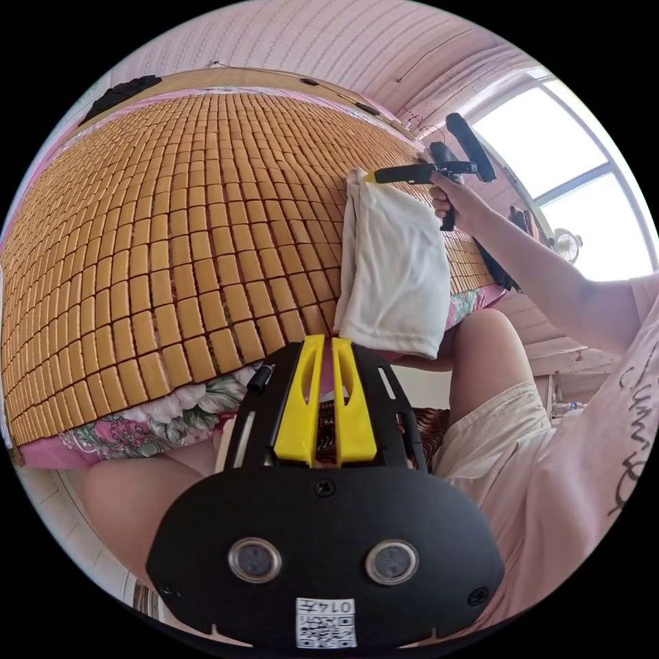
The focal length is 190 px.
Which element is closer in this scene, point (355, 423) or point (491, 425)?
point (355, 423)

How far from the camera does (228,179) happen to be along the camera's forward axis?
7.86 inches

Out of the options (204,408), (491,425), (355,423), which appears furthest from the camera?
(491,425)

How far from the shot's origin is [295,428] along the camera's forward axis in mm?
68

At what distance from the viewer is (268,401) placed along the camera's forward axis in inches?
2.99

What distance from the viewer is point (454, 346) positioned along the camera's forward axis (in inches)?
18.15

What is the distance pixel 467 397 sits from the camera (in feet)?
1.075

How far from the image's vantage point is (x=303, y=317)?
212 millimetres

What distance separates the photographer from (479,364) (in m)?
0.348

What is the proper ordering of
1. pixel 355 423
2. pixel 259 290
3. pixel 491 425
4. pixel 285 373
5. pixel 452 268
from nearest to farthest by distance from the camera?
pixel 355 423 → pixel 285 373 → pixel 259 290 → pixel 491 425 → pixel 452 268

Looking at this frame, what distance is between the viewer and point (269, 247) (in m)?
0.211

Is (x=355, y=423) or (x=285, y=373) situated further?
(x=285, y=373)

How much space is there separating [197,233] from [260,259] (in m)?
0.086

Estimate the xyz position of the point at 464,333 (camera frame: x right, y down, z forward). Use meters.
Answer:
(0.341, -0.006, 0.435)

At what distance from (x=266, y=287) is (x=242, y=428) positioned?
16.6 cm

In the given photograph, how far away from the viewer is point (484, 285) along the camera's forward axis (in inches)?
20.82

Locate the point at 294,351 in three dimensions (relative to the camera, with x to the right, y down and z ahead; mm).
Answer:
(-21, 9, 104)

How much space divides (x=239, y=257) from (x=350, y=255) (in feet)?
0.489

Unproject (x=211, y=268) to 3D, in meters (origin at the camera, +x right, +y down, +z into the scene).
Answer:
(-0.129, -0.071, 0.175)

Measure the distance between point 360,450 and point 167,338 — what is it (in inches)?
7.40

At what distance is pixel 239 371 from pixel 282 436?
132 mm

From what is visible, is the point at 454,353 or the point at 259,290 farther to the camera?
the point at 454,353

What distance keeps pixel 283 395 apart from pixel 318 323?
0.145 meters
